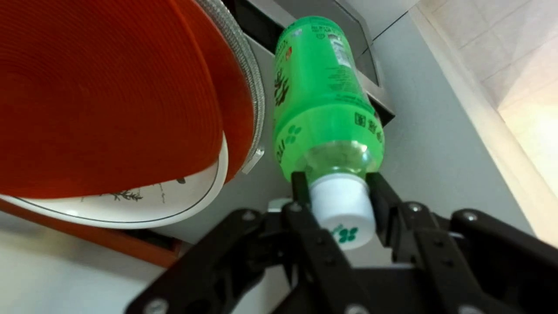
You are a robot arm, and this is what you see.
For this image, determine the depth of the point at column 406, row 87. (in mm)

500 mm

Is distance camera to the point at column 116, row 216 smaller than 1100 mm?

yes

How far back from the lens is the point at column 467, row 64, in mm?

1459 mm

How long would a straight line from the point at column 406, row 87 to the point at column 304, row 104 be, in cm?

38.0 cm

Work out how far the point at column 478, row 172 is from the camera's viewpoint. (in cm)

34.0 cm

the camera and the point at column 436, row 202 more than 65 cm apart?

no

